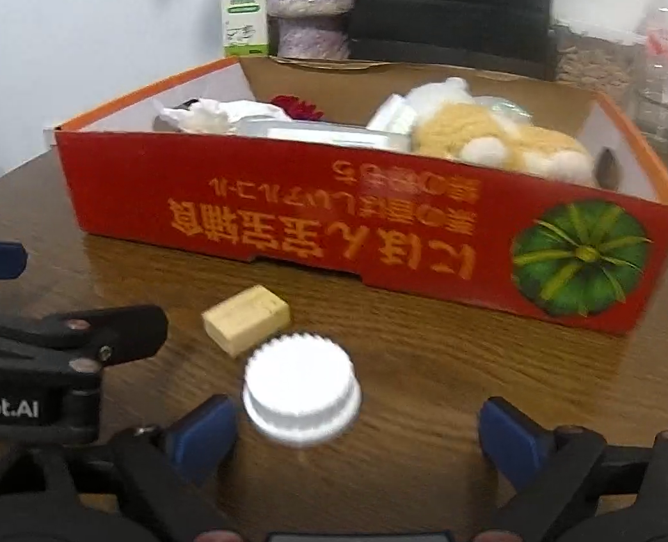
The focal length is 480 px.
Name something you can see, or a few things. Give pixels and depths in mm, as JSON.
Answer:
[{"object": "plush toy", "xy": [493, 136], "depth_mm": 220}, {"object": "beige block", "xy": [245, 319], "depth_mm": 194}, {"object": "white ridged cap", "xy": [301, 399], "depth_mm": 152}, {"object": "red cardboard box", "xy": [359, 219], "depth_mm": 206}]

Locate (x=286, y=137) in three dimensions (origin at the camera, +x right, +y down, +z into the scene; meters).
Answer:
(-0.022, -0.063, 0.218)

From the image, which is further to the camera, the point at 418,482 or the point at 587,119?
the point at 587,119

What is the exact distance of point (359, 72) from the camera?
39.2cm

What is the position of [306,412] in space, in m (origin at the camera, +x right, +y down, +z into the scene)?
(-0.009, 0.046, 0.149)

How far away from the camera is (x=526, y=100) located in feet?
1.158

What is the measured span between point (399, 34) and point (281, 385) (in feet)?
1.767

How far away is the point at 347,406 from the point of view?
15.9 cm

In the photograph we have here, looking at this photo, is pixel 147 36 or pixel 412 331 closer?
pixel 412 331

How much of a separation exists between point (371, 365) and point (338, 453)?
0.044 metres

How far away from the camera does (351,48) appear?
59.5cm

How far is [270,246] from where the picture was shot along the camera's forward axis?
0.765 feet

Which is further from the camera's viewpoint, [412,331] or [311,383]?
[412,331]

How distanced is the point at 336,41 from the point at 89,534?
2.228 ft

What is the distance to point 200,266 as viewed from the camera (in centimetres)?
24.8

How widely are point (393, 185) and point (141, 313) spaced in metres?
0.109

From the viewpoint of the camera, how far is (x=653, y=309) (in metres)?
0.211

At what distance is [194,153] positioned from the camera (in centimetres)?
21.5
